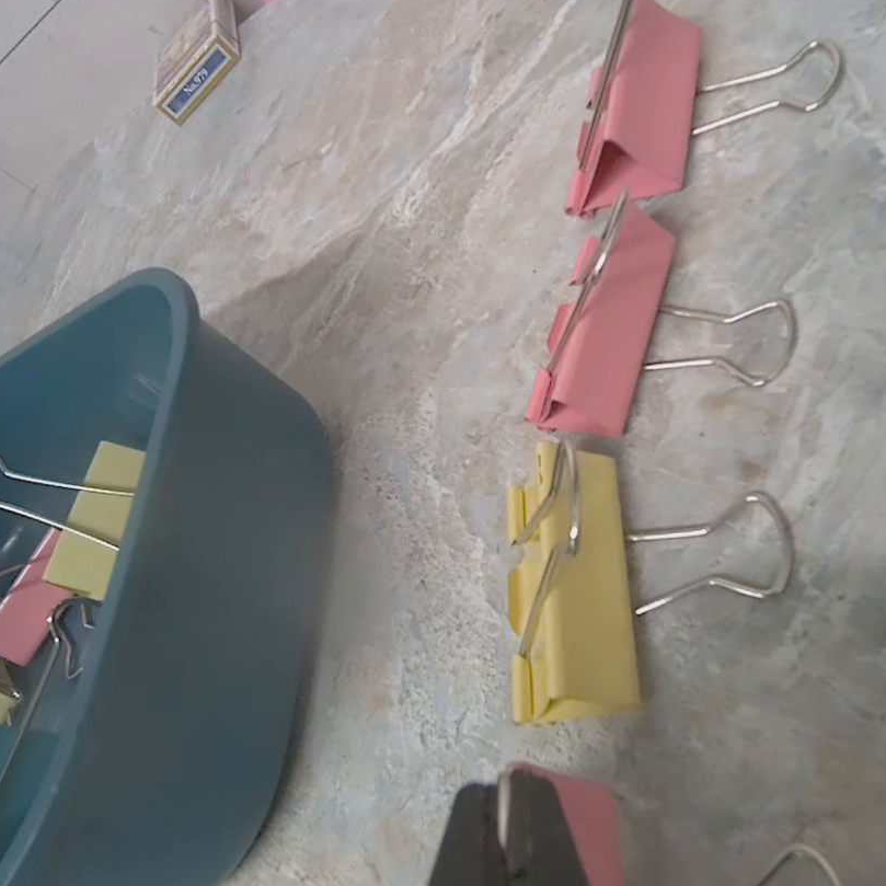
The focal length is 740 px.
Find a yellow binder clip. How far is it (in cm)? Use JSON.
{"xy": [572, 610], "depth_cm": 14.3}
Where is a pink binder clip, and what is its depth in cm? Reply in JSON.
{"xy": [637, 136], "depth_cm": 18.7}
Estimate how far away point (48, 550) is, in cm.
28.0
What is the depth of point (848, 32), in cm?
18.4
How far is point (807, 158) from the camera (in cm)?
17.5
